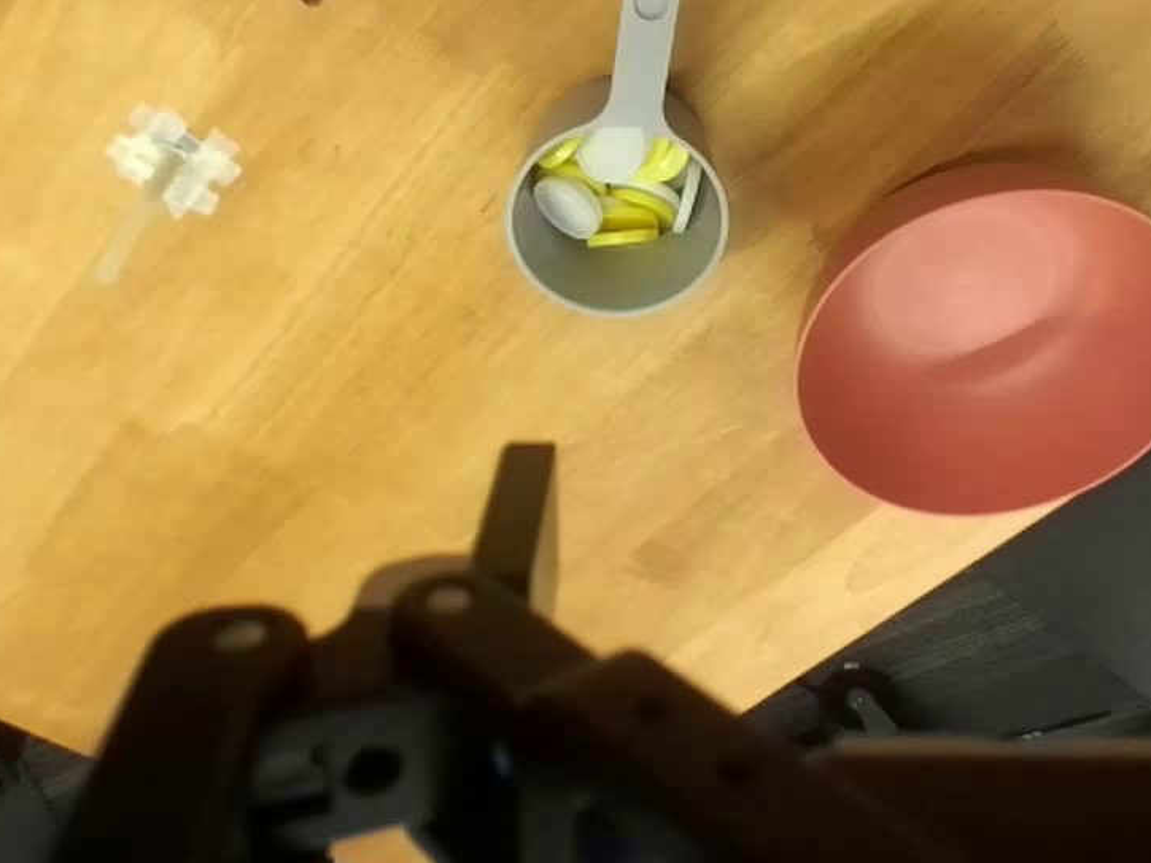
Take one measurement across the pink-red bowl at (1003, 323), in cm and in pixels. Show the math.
Real size ≈ 15.9 cm
Edges: (927, 510), (1072, 183)
Apparent size = sqrt((1072 - 927)^2 + (510 - 183)^2) = 358 px
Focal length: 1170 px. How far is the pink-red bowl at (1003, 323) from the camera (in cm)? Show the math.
Depth = focal length * real size / apparent size = 1170 * 15.9 / 358 = 52.0 cm
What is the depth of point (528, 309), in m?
0.543
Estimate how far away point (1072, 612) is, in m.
0.996
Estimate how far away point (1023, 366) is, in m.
0.546
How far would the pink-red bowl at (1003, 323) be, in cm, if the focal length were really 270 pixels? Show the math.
Depth = focal length * real size / apparent size = 270 * 15.9 / 358 = 12.0 cm
